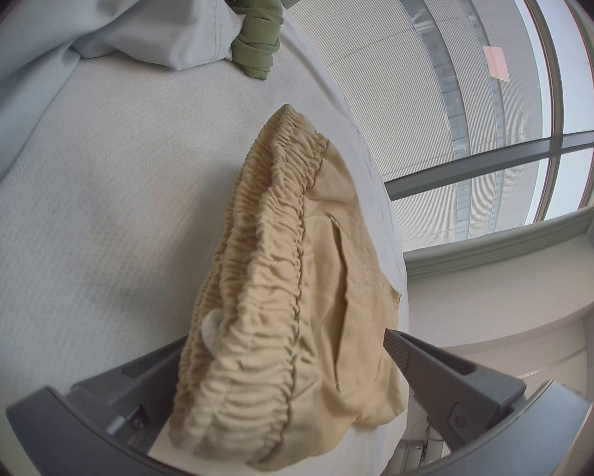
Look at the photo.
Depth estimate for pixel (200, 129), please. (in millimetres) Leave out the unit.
92
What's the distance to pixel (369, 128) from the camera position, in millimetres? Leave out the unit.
1028
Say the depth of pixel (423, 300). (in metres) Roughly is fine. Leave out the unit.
1.59
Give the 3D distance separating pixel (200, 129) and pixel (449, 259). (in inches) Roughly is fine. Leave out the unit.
81
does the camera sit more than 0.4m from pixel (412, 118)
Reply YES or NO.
YES
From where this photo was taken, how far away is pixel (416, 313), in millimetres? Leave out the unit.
1570
